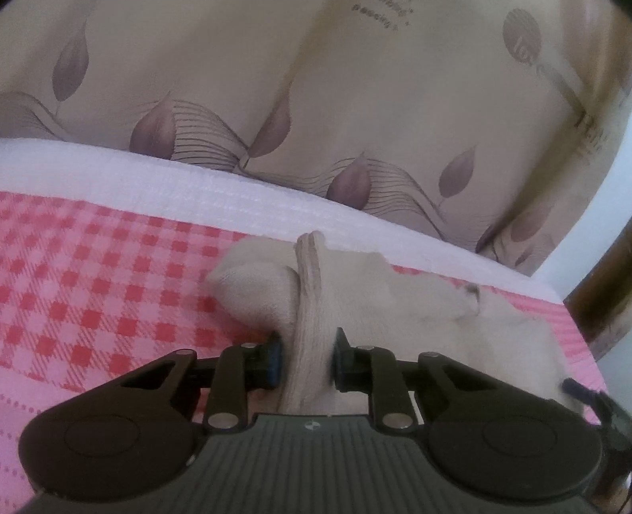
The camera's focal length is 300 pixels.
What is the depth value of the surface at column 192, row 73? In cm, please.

approximately 23.6 cm

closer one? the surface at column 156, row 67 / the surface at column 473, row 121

the surface at column 156, row 67

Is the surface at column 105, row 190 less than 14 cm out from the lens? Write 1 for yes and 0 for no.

0

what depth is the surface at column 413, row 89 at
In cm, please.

approximately 28.3 cm

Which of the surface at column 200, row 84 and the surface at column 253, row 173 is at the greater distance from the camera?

the surface at column 253, row 173

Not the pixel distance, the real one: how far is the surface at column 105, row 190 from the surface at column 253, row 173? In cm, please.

approximately 15.9 cm

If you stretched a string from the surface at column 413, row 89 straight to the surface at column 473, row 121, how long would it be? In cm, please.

approximately 10.1 cm

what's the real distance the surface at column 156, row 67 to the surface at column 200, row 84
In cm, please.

approximately 5.3 cm

